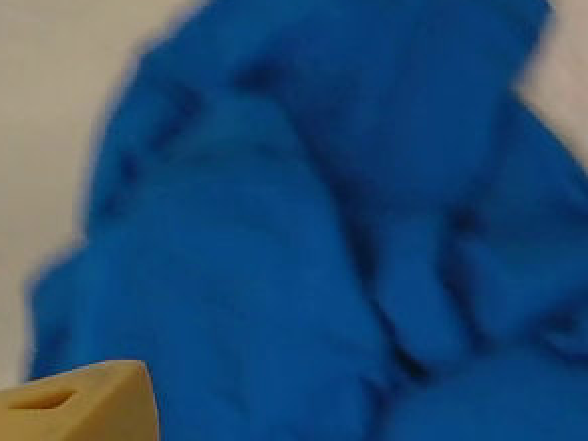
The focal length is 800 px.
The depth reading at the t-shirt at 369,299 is 27.5 centimetres.
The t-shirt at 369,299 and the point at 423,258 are 2.3 centimetres apart.
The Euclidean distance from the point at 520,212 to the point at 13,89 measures 33.6 centimetres.
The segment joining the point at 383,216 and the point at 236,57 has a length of 11.4 centimetres.
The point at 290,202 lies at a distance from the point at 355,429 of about 8.1 centimetres.
